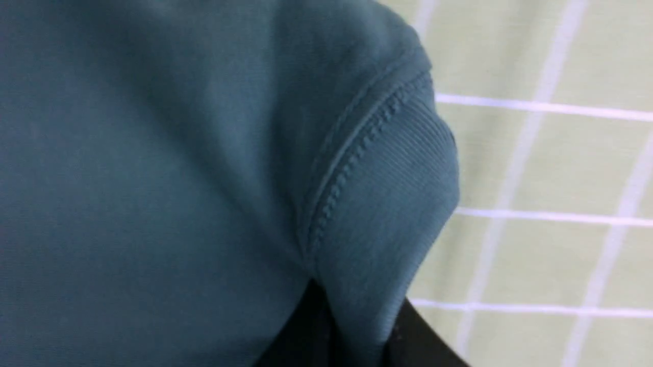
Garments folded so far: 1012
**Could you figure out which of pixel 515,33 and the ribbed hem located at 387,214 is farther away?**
Pixel 515,33.

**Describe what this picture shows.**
A close-up of a piece of dark blue-teal fabric with a stitched seam, bunched near a dark gripper at the bottom edge, over a pale surface with a grid of light lines.

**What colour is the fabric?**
Dark blue-teal

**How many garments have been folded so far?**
So far, 1012 garments have been folded.

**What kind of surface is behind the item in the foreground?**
It is a pale greenish-beige surface with a grid of whitish lines.

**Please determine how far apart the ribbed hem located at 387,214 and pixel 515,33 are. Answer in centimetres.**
8.7 cm.

